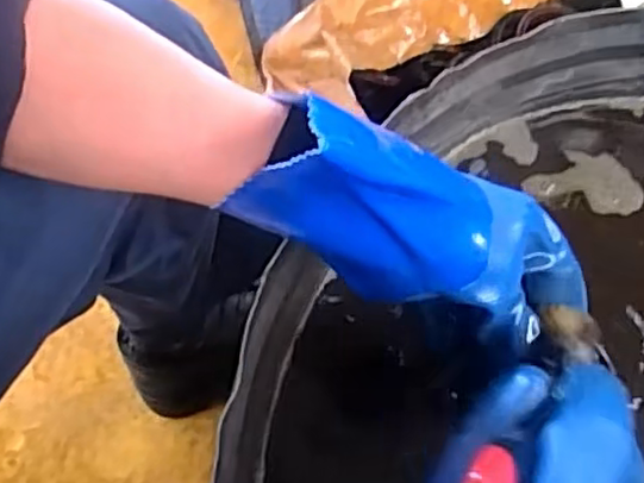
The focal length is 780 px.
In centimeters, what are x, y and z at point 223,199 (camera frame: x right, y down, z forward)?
(-4.7, -2.1, 38.3)

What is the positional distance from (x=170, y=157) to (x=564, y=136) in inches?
14.06

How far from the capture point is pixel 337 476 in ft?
1.568

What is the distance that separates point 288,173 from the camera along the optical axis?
13.66 inches

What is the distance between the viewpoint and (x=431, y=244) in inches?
14.53

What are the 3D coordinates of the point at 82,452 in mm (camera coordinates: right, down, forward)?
(-233, 206, 816)

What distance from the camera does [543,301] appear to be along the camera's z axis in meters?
0.426

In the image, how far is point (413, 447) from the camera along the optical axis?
465 mm

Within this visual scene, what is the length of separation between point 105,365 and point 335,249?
540 mm

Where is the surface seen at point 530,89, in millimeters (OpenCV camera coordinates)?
(148, -108, 535)

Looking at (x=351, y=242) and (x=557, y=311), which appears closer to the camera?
(x=351, y=242)

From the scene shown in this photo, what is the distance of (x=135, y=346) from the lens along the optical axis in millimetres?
738

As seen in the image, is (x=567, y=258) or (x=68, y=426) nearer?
(x=567, y=258)

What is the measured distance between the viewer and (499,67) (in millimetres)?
494

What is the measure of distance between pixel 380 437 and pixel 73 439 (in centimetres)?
45.2

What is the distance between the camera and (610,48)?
50.7cm

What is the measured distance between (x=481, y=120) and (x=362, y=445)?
0.236 metres

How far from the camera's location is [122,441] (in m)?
0.818

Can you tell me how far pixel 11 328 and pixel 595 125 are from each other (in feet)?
1.436

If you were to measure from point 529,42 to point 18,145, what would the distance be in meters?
0.306

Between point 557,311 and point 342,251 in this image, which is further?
point 557,311

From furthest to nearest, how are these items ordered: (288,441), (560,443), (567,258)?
(288,441)
(567,258)
(560,443)

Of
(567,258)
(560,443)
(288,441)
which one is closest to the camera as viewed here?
(560,443)
